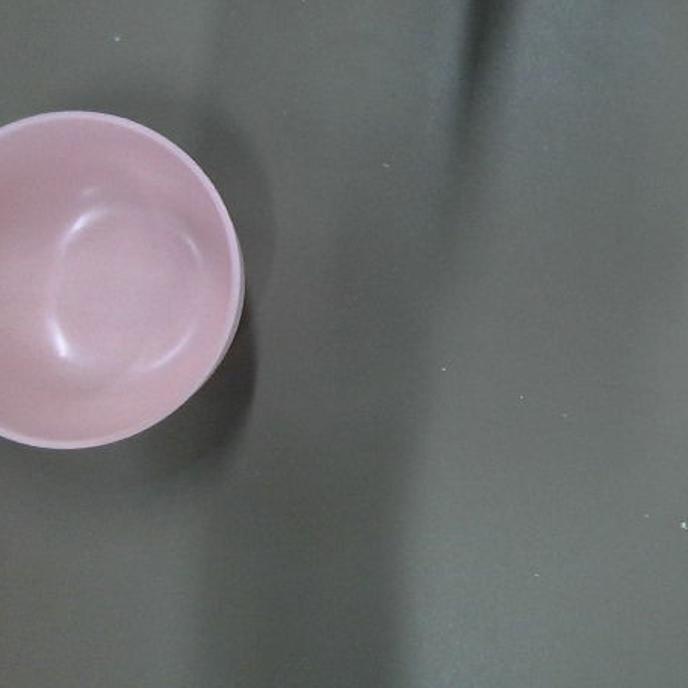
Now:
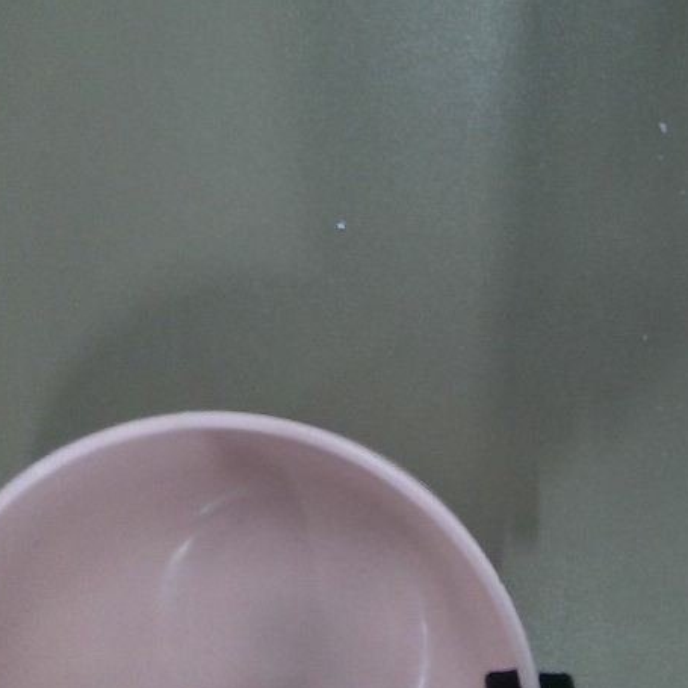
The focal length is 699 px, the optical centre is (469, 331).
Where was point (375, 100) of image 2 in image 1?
out of view
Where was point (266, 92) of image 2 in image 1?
out of view
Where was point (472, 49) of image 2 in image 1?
out of view
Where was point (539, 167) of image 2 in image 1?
out of view
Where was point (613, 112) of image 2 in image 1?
out of view
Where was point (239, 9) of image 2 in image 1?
out of view
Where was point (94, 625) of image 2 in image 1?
out of view
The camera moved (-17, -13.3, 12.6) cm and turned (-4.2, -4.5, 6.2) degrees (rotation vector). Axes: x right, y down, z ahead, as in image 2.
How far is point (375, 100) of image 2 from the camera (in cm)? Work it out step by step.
Match in image 1: out of view, so can't triangulate
Depth ≈ 20.5 cm
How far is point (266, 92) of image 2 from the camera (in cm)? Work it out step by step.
Match in image 1: out of view, so can't triangulate
Depth ≈ 20.6 cm
